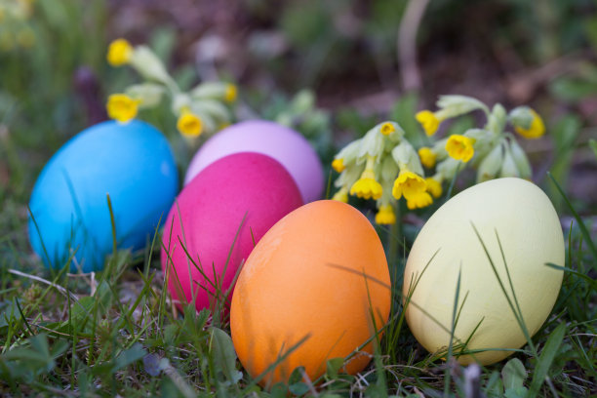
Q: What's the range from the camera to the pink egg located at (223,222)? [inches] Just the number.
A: 9.7
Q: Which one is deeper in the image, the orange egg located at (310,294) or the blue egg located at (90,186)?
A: blue egg
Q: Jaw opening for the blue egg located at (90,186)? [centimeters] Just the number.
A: 4.4
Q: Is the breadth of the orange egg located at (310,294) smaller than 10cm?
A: yes
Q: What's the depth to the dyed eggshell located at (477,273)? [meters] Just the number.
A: 0.223
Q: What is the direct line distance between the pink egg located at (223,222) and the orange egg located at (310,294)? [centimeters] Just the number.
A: 4.2
